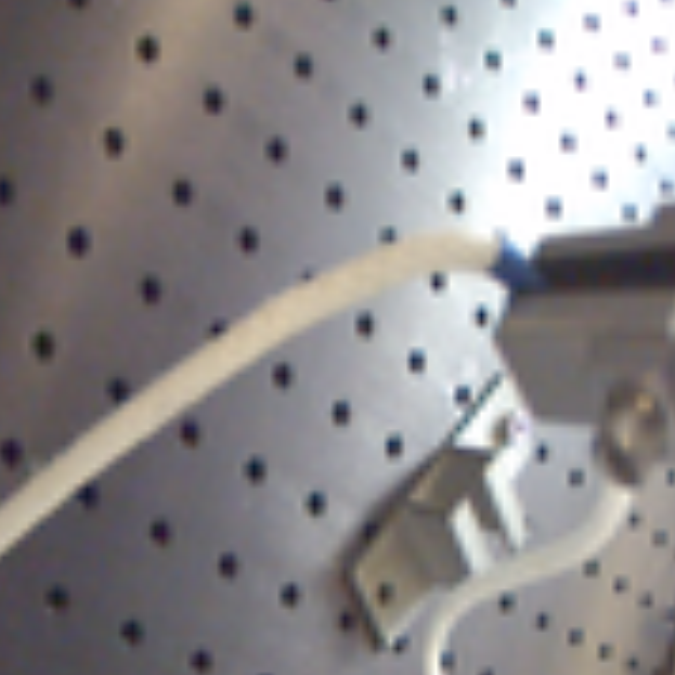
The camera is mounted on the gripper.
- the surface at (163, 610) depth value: 9.1 inches.
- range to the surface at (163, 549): 9.1 inches.
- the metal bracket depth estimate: 10.3 inches.
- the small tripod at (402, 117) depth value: Not visible.
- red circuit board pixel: Not in this picture.
